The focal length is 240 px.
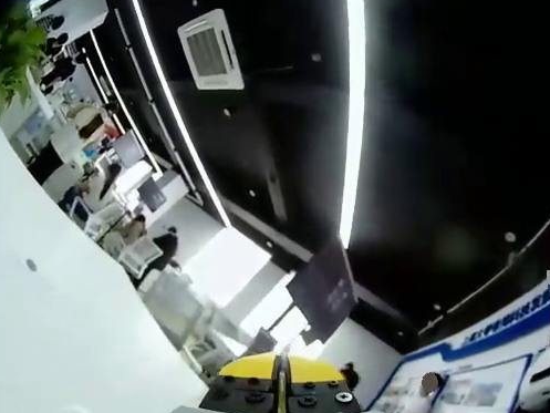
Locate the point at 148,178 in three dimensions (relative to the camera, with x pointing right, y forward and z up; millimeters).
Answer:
(-1968, 3299, 501)

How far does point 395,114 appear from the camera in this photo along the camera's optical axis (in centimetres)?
162.4

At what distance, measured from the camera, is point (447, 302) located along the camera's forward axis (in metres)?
2.371

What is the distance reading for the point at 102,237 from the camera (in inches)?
113.62

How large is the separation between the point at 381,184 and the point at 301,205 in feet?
4.491

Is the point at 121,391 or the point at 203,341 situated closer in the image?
the point at 121,391

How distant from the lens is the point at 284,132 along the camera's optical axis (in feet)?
8.576

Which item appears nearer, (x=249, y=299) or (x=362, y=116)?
(x=362, y=116)

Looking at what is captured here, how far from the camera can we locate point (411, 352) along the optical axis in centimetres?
315.0

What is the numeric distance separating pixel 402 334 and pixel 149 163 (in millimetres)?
7943

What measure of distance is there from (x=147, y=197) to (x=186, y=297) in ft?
8.089

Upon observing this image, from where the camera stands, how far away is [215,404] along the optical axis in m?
0.054

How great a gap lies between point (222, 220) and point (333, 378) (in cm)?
598.7

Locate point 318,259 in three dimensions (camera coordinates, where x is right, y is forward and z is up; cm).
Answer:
(17.9, 94.2, -21.8)

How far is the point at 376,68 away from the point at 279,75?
973 millimetres

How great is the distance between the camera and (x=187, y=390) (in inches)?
20.86

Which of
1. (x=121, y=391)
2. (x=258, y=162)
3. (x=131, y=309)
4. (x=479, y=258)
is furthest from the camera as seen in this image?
(x=258, y=162)

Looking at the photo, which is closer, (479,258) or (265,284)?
(479,258)

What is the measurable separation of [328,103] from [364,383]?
460.7cm

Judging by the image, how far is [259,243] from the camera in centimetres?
546.9

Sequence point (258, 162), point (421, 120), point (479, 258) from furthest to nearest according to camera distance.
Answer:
point (258, 162), point (479, 258), point (421, 120)

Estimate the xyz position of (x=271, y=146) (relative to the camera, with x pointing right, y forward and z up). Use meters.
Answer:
(-0.045, 2.928, 0.764)

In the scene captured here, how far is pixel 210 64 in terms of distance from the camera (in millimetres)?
2130
